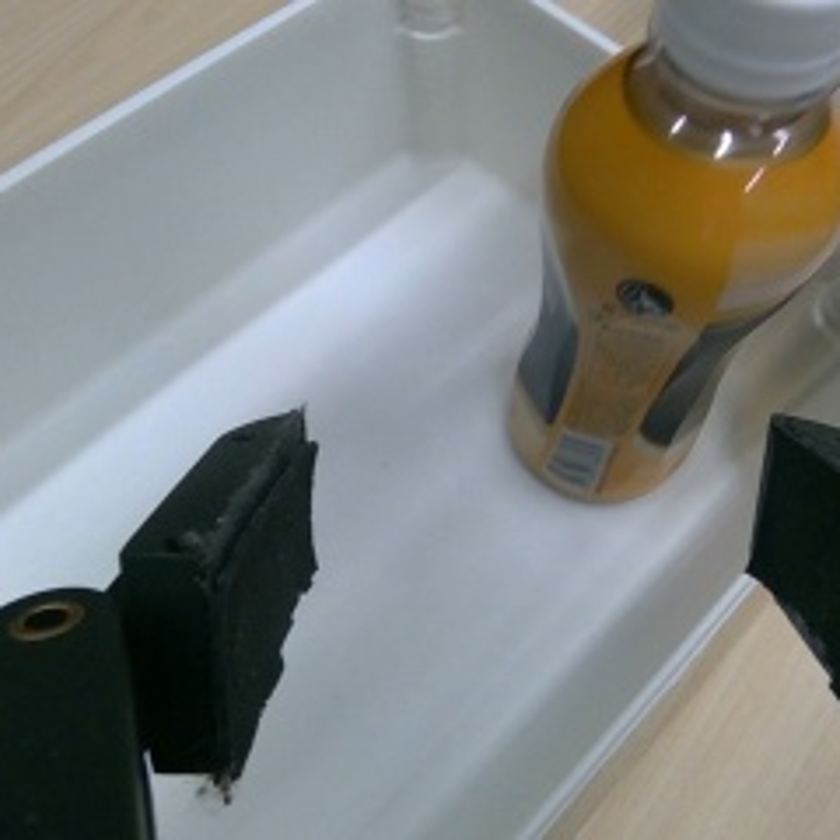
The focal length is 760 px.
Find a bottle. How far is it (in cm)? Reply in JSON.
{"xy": [698, 176], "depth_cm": 13.0}
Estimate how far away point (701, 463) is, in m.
0.25
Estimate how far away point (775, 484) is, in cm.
9.6
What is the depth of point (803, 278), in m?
0.14
